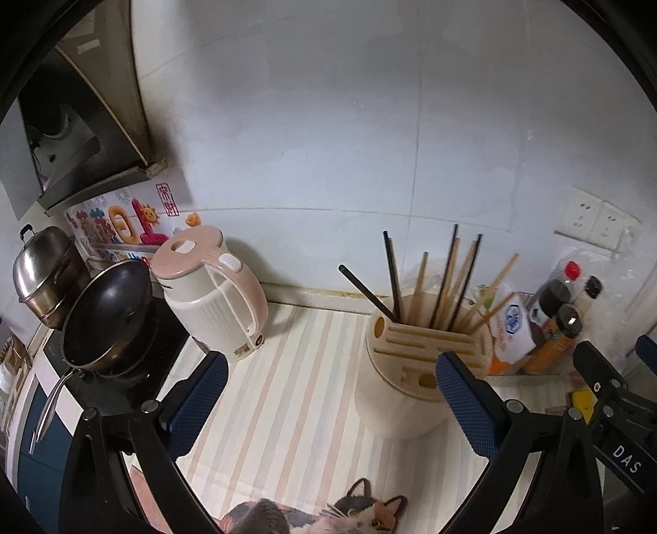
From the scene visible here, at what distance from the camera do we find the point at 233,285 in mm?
345

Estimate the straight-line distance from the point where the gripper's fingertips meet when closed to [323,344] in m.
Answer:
0.34

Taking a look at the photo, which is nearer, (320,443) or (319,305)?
(320,443)

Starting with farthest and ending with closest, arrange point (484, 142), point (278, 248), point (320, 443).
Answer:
point (278, 248)
point (320, 443)
point (484, 142)

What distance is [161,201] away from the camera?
413 millimetres

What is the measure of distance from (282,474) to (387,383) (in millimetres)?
242

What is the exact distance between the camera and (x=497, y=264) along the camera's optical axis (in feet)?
1.21

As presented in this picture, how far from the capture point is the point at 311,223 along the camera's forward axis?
0.40 metres

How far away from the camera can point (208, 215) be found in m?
0.42

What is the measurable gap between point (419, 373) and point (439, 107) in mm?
304

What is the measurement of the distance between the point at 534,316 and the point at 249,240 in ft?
1.79

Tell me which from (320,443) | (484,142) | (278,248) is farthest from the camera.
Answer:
(278,248)

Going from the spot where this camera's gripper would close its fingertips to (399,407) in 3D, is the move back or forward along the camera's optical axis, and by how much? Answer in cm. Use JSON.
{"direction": "forward", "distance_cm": 9.0}

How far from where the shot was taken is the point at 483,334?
9.03 inches

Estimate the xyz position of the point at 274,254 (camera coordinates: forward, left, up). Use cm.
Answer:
(45.8, 10.6, 4.7)

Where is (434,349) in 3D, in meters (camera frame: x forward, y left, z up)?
(0.225, -0.101, -0.069)

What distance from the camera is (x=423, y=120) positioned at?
25.2cm

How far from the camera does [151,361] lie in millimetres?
414

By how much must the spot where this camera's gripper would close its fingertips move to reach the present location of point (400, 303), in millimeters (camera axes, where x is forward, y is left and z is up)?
(142, -78, 8)

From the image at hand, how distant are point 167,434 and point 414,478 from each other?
36.4 cm

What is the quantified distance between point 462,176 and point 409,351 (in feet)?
0.80

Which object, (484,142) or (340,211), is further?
(340,211)

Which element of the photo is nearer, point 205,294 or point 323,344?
point 205,294

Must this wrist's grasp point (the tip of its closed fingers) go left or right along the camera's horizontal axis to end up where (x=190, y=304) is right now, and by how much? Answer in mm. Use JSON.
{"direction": "left", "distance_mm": 208}

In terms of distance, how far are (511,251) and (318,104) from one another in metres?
0.38

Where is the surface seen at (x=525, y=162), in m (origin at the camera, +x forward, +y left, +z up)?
(0.243, -0.271, 0.163)

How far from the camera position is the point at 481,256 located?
0.37 metres
